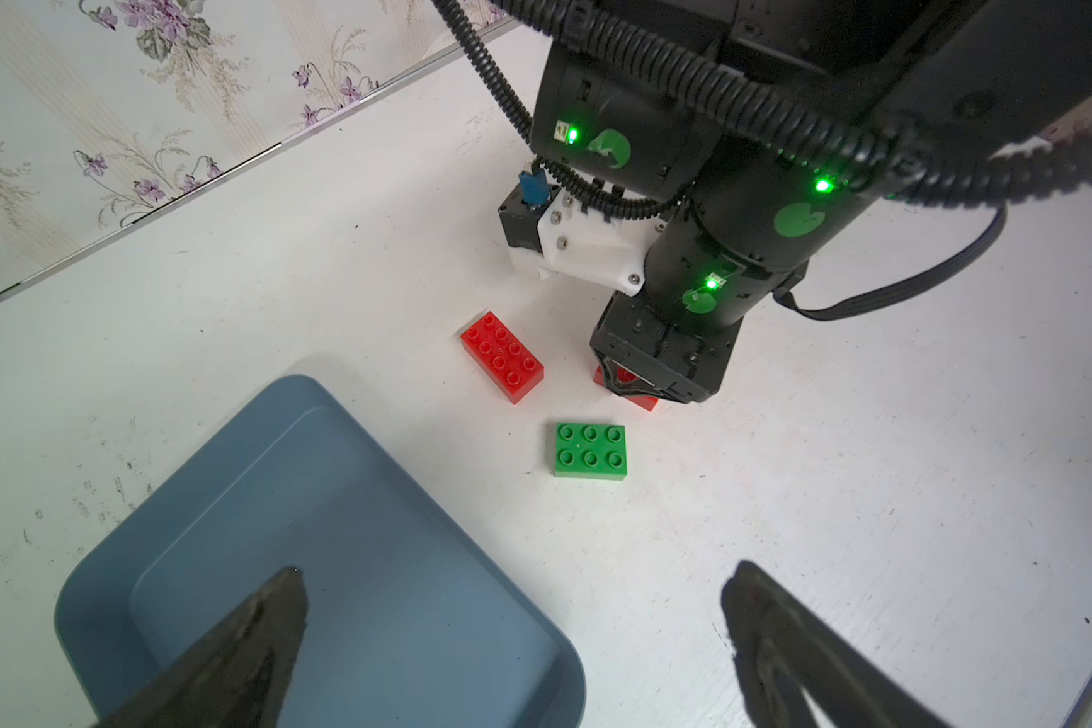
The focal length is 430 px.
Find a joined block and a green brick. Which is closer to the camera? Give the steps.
Joined block: pixel (502, 356), depth ≈ 32.4 cm
Green brick: pixel (591, 446), depth ≈ 29.0 cm
Compare the depths: 29.0 < 32.4
Closer: green brick
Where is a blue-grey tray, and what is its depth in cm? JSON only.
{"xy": [431, 645], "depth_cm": 26.0}
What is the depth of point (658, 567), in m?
0.273
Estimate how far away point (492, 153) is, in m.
0.446
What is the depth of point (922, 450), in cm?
29.5
